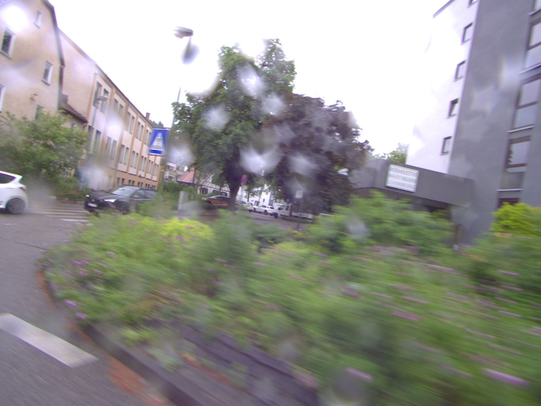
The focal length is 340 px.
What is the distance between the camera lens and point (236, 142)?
92.4ft

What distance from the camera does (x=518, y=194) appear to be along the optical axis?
15.1 meters

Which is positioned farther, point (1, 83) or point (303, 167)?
point (1, 83)

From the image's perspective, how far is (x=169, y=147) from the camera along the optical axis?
9990mm

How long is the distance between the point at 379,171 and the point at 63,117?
22.1 m

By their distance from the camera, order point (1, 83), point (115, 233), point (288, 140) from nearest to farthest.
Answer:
point (115, 233) → point (288, 140) → point (1, 83)

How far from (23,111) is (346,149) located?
18.8m

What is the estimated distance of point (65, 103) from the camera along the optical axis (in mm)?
27614

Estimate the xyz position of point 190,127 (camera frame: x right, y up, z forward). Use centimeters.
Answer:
(-741, 667, 3168)

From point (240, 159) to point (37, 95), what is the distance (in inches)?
568

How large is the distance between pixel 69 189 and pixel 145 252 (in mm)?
19494

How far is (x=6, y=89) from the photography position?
17.6 metres

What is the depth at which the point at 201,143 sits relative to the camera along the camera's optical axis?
27.5m

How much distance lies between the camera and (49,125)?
18.5 metres

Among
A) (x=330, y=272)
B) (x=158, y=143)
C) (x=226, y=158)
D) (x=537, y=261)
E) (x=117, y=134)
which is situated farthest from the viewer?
(x=117, y=134)

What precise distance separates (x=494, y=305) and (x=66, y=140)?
69.0 ft

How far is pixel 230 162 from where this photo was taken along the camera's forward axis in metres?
33.7

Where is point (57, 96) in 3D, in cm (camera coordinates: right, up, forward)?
(-1438, 692, 2322)

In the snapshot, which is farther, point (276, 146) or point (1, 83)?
point (1, 83)

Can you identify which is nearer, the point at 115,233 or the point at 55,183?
the point at 115,233

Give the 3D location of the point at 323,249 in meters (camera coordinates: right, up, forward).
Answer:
(0.87, -0.73, 5.50)

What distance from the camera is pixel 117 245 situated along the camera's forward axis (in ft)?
16.7

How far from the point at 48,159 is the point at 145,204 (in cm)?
1265
